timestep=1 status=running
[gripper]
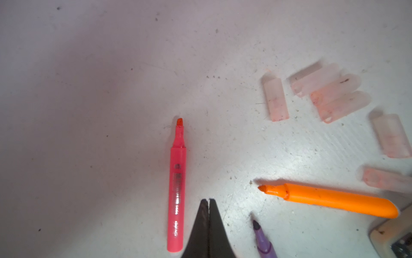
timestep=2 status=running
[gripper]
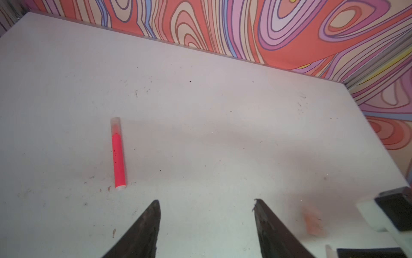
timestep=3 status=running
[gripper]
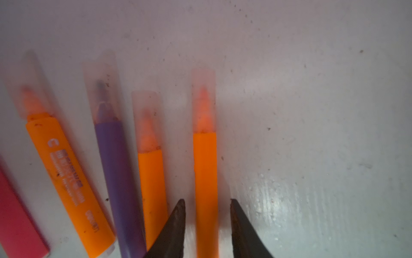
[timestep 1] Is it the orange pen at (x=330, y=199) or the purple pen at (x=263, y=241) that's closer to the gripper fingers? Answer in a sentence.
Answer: Comparing the orange pen at (x=330, y=199) with the purple pen at (x=263, y=241), the fingertips are nearer to the purple pen.
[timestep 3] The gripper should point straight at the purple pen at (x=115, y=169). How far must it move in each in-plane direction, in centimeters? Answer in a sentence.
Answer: In its own frame, the gripper should go toward the purple pen at (x=115, y=169) by 6.0 cm left and 2.1 cm up.
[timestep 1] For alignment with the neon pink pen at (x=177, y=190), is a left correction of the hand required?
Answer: yes
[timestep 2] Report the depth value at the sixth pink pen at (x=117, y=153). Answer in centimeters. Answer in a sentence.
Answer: As far as I can tell, the sixth pink pen at (x=117, y=153) is 26.5 cm from the camera.
